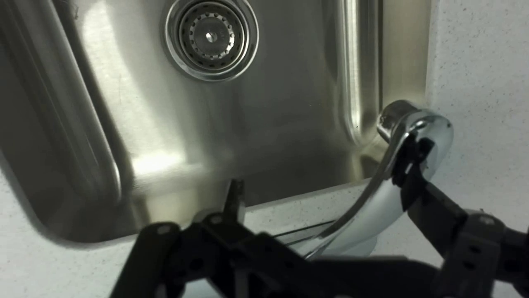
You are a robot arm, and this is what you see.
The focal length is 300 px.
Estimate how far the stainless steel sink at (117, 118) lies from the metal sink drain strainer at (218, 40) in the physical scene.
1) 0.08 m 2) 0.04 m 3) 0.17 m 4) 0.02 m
3
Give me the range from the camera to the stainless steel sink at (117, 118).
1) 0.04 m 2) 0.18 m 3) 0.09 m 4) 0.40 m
4
